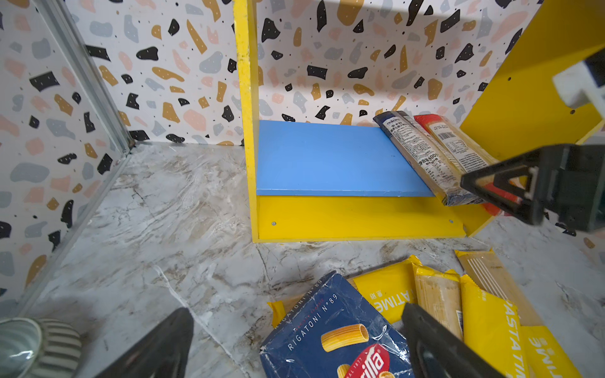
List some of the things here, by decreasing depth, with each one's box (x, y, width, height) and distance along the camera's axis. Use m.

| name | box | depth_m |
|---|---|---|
| yellow shelf | [234, 0, 371, 242] | 0.397 |
| dark blue noodle package | [373, 111, 107, 95] | 0.372 |
| yellow pasta package | [268, 255, 154, 73] | 0.371 |
| yellow pasta package | [413, 265, 50, 75] | 0.337 |
| yellow pasta package | [461, 275, 68, 102] | 0.306 |
| dark blue pasta box | [260, 272, 153, 106] | 0.264 |

